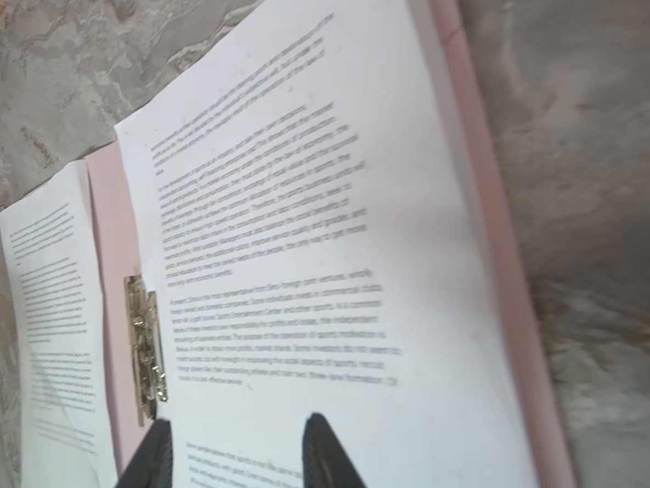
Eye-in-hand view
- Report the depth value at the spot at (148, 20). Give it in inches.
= 9.6
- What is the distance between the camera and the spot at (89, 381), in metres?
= 0.282
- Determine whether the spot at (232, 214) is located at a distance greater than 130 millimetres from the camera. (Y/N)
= Y
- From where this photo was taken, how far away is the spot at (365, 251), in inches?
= 6.4
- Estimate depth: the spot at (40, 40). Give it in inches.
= 13.9
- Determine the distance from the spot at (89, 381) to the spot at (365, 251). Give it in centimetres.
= 27.1
